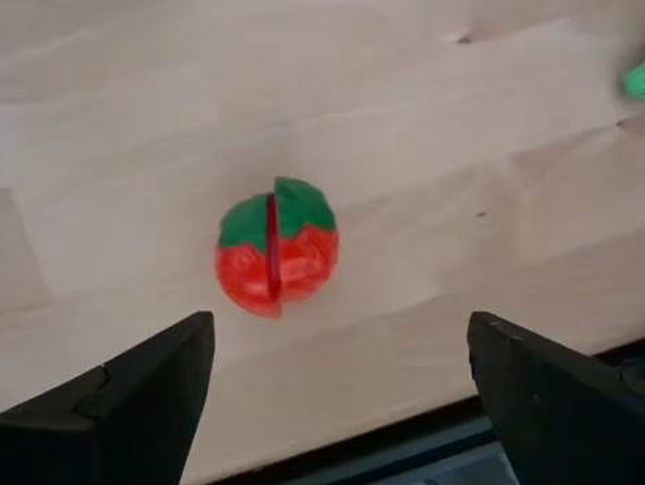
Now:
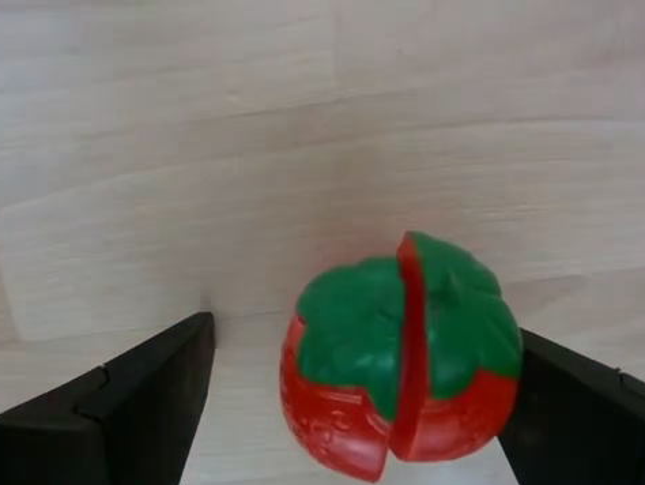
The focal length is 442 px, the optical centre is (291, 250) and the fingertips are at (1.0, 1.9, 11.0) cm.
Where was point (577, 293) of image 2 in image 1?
[387, 205]
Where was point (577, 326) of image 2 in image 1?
[392, 225]
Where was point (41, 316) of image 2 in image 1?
[65, 278]
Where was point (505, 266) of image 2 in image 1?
[339, 194]
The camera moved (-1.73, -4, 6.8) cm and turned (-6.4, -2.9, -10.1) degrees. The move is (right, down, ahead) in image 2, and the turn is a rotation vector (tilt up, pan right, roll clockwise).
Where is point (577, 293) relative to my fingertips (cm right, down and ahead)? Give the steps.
Match in image 1: (387, 205)
Lens distortion: small
Without the rotation = (387, 205) rotated by (6.4, 2.9, 10.1) degrees = (423, 174)
Disparity in x = 423 - 577 = -154 px
Pixels from centre = 423 - 291 = 132 px
Depth = (focal length * move right - pixels from centre * move ahead) / disparity = (442 * (-1.73) - 132 * 6.8) / (-154) = (-764.66 - 897.6) / (-154) = -1662.26 / (-154) = 10.8 cm
Right of the camera = (x - centre x) * depth / focal length = (577 - 291) * 10.8 / 442 = 7.0 cm
Down from the camera = (y - centre y) * depth / focal length = (293 - 250) * 10.8 / 442 = 1.1 cm
From the fingertips = (right, down, depth) - fingertips = (7.0, 1.1, 10.8) - (1.0, 1.9, 11.0) = (6.0, -0.8, -0.2) cm
Would the fingertips close on that exact spot? no
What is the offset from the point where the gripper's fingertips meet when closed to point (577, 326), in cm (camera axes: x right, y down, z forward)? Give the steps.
Match in image 1: (392, 225)
Lens distortion: small
Without the rotation = (392, 225) rotated by (6.4, 2.9, 10.1) degrees = (424, 195)
Disparity in x = 424 - 577 = -153 px
Pixels from centre = 424 - 291 = 133 px
Depth = (focal length * move right - pixels from centre * move ahead) / disparity = (442 * (-1.73) - 133 * 6.8) / (-153) = (-764.66 - 904.4) / (-153) = -1669.06 / (-153) = 10.9 cm
Right of the camera = (x - centre x) * depth / focal length = (577 - 291) * 10.9 / 442 = 7.1 cm
Down from the camera = (y - centre y) * depth / focal length = (326 - 250) * 10.9 / 442 = 1.9 cm
From the fingertips = (right, down, depth) - fingertips = (7.1, 1.9, 10.9) - (1.0, 1.9, 11.0) = (6.1, 0.0, -0.1) cm
Would the fingertips close on that exact spot? no
